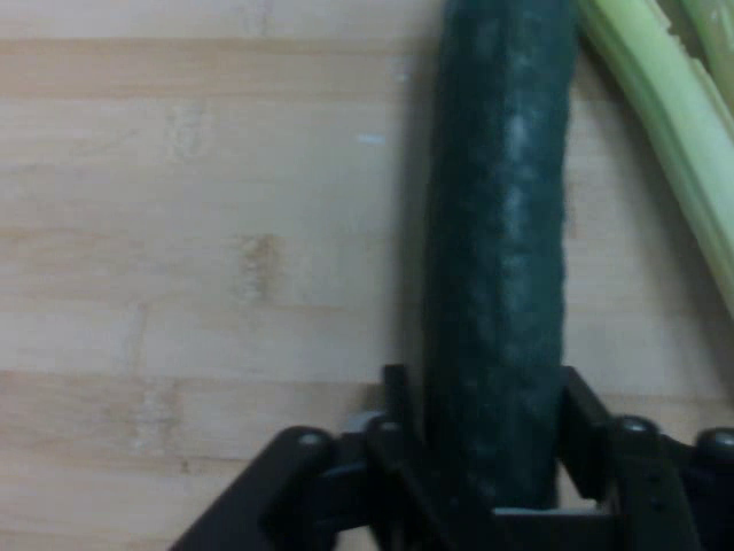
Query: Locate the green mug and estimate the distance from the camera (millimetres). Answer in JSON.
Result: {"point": null, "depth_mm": null}
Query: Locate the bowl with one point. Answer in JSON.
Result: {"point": null}
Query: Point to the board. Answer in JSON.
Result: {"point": [194, 231]}
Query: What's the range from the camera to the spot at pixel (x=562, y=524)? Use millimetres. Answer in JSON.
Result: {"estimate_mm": 107}
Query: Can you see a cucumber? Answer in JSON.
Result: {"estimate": true}
